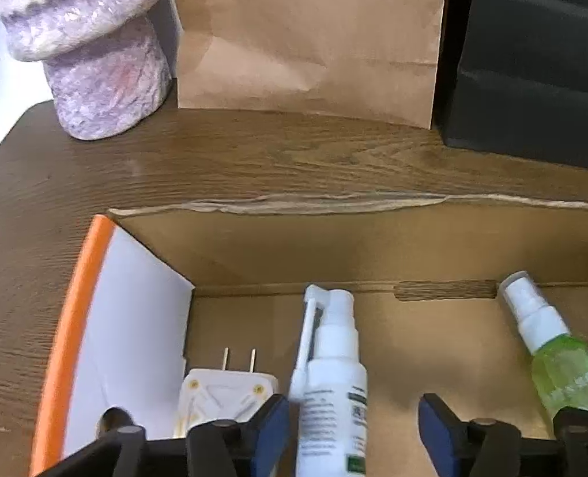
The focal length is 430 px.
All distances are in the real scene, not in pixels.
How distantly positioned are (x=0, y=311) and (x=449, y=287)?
28.4 cm

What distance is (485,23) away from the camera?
22.4 cm

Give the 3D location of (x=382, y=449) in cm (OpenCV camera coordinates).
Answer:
(3.8, 9.3, 17.0)

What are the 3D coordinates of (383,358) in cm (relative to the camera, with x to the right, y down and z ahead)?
(4.2, 5.7, 19.8)

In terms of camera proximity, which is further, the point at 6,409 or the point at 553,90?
the point at 553,90

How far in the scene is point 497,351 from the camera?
0.19 meters

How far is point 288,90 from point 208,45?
7.8 cm

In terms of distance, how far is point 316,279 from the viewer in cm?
21.7

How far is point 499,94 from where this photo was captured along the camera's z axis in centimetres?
25.7

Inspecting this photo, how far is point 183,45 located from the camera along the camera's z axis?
1.065 feet

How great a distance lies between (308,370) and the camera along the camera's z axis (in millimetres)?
165

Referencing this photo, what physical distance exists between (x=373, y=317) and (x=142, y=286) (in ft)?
0.37

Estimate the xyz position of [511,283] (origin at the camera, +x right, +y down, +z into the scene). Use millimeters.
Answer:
(109, 21, 197)

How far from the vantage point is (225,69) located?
320mm

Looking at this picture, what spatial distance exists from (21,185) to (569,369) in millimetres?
409

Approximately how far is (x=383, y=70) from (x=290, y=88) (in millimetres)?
70

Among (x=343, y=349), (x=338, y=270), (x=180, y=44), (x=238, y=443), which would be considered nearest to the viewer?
(x=238, y=443)

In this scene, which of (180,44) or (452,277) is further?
(180,44)

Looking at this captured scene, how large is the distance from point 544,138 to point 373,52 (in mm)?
138

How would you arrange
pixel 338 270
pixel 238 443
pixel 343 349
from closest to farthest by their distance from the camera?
1. pixel 238 443
2. pixel 343 349
3. pixel 338 270

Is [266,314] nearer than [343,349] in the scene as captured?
No

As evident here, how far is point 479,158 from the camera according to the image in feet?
0.94

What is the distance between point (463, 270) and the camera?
207 millimetres
